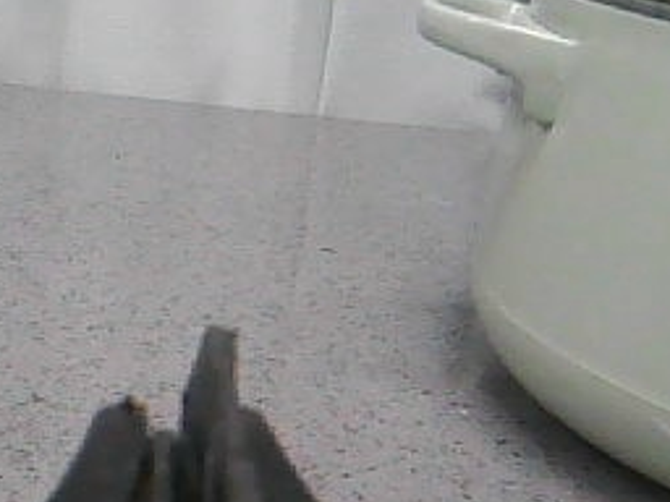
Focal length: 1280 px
Query: Looking at this photo, is pixel column 346, row 335 or pixel column 637, row 354 farther from where the picture was taken? Answer in a sentence.
Result: Seen from the camera, of pixel column 346, row 335 and pixel column 637, row 354 the further one is pixel column 346, row 335.
Query: Looking at this photo, is pixel column 71, row 333 or pixel column 328, row 105 farther from where the picture was taken? Answer in a sentence.
Result: Seen from the camera, of pixel column 71, row 333 and pixel column 328, row 105 the further one is pixel column 328, row 105.
Query: Range to pixel column 310, row 14? A rough figure will do. Tell me briefly.
Result: The scene depth at pixel column 310, row 14 is 77cm.
Query: Distance of pixel column 281, row 40 from camera < 100cm? True or false?
Result: True
Query: please estimate depth for pixel column 197, row 66
A rough figure will do. Answer in a sentence.
Result: The z-distance from the camera to pixel column 197, row 66 is 78cm.
Query: Tell me the distance between pixel column 346, row 335 and pixel column 637, row 354. A rough figure will do. Answer in a sentence.
Result: The straight-line distance between pixel column 346, row 335 and pixel column 637, row 354 is 13cm.
